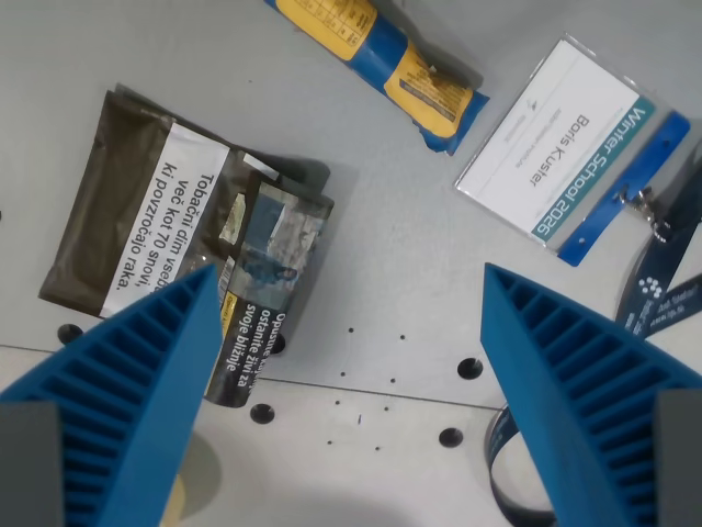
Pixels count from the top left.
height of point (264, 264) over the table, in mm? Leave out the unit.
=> 33
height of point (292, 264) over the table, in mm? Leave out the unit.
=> 33
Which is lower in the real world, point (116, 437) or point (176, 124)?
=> point (176, 124)
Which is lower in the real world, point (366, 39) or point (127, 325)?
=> point (366, 39)
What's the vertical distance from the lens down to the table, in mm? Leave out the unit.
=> 398
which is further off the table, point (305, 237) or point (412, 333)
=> point (305, 237)
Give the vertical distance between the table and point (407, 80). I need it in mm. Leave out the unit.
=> 32
